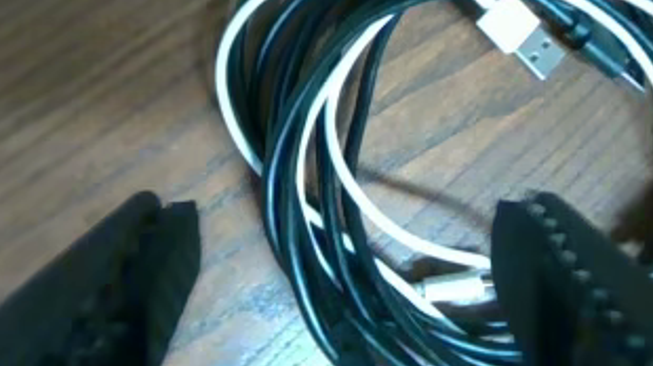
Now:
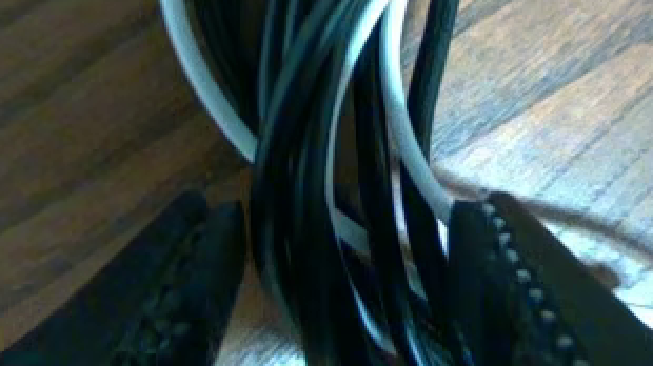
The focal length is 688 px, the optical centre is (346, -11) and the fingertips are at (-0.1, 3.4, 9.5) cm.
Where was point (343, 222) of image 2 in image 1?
[310, 211]
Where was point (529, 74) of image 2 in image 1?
[421, 136]
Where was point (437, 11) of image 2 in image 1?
[360, 101]
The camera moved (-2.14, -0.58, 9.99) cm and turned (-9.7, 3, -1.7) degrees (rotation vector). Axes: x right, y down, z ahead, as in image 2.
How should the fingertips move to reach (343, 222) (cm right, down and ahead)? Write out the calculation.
In image 1: (310, 211)
Lens distortion: small
Corrected for the turn = (310, 211) rotated by (9.7, -3, 1.7) degrees = (271, 87)
Parallax in y = 87 - 222 = -135 px
Pixels from centre = 87 - (-11) = 98 px
Depth = (focal length · move down - pixels from centre · move ahead) / parallax = (688 · (-0.58) - 98 · 9.99) / (-135) = (-399.04 - 979.02) / (-135) = -1378.06 / (-135) = 10.2 cm
Right of the camera = (x - centre x) · depth / focal length = (343 - 346) · 10.2 / 688 = 0.0 cm
Down from the camera = (y - centre y) · depth / focal length = (222 - (-11)) · 10.2 / 688 = 3.5 cm
Offset = (right, down, depth) - fingertips = (0.0, 3.5, 10.2) - (-0.1, 3.4, 9.5) = (0.1, 0.1, 0.7) cm
Would the fingertips close on that exact spot? maybe
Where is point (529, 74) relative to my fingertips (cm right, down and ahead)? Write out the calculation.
In image 1: (421, 136)
Lens distortion: small
Corrected for the turn = (421, 136) rotated by (9.7, -3, 1.7) degrees = (381, 19)
Parallax in x = 381 - 529 = -148 px
Pixels from centre = 381 - 346 = 35 px
Depth = (focal length · move right - pixels from centre · move ahead) / parallax = (688 · (-2.14) - 35 · 9.99) / (-148) = (-1472.32 - 349.65) / (-148) = -1821.97 / (-148) = 12.3 cm
Right of the camera = (x - centre x) · depth / focal length = (529 - 346) · 12.3 / 688 = 3.3 cm
Down from the camera = (y - centre y) · depth / focal length = (74 - (-11)) · 12.3 / 688 = 1.5 cm
Offset = (right, down, depth) - fingertips = (3.3, 1.5, 12.3) - (-0.1, 3.4, 9.5) = (3.4, -1.9, 2.8) cm
Would the fingertips close on that exact spot? no
